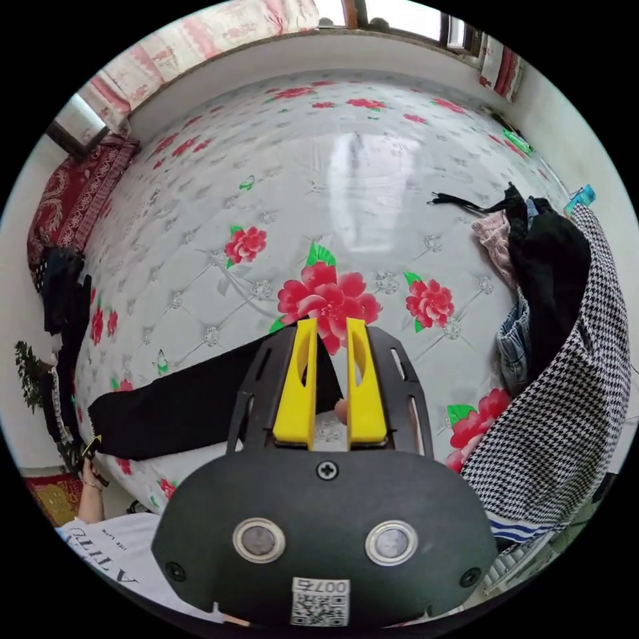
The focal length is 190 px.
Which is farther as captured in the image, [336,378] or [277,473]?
[336,378]

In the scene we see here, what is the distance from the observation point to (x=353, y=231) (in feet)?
1.026

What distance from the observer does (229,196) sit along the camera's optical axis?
360 mm

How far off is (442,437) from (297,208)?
1.651 feet

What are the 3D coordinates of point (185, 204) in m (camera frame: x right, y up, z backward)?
(-0.386, 0.344, -0.382)

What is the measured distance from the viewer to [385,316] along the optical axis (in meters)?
0.285

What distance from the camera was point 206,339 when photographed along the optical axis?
309mm

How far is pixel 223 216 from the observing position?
35.1cm

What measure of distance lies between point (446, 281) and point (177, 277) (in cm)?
55.1

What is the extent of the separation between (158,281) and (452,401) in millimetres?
670

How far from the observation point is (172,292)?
1.106 feet

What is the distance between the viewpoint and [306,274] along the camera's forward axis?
0.308 m

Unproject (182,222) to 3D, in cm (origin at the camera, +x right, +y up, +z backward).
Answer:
(-36.5, 27.2, -36.9)

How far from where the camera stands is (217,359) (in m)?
0.298

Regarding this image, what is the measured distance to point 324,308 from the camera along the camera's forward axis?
0.296 meters

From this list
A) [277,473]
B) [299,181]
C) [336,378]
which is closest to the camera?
[277,473]

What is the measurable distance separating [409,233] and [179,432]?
59.9 centimetres

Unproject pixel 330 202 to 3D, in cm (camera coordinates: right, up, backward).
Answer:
(2.0, 24.8, -32.8)

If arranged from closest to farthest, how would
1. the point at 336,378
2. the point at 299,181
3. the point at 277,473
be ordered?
the point at 277,473 < the point at 336,378 < the point at 299,181

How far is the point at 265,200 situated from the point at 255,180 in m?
0.095

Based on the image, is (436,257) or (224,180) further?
(224,180)

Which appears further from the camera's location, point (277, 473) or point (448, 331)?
point (448, 331)
